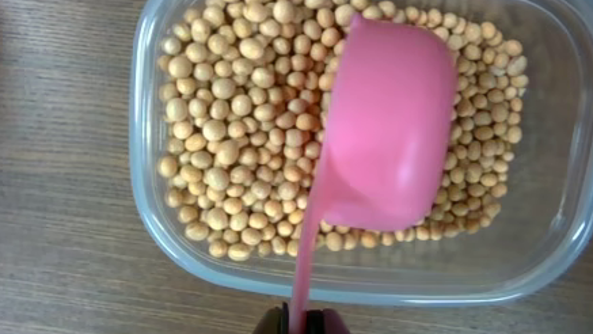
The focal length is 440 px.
[request] In this picture, how far from the camera is the point at (110, 141)?
(a) 4 inches
(b) 18 inches
(c) 38 inches
(d) 9 inches
[reply] d
[request] Do you think the point at (193, 86) or the point at (400, 247) is closer to the camera?
(a) the point at (193, 86)
(b) the point at (400, 247)
[reply] a
[request] Along the viewing direction, how far away is the point at (421, 2)?
(a) 54 inches
(b) 6 inches
(c) 13 inches
(d) 26 inches
[reply] b
[request] Which is further off, the point at (410, 145) or the point at (354, 299)?
(a) the point at (354, 299)
(b) the point at (410, 145)
[reply] a
[request] What's the camera's distance to the point at (391, 112)?
(a) 5 inches
(b) 8 inches
(c) 3 inches
(d) 2 inches
[reply] a
[request] Calculate the distance from the point at (110, 141) to the point at (354, 299).
(a) 6 inches
(b) 12 inches
(c) 25 inches
[reply] a
[request] How distant is the point at (193, 86) from the point at (400, 247)?
(a) 8 inches
(b) 4 inches
[reply] b
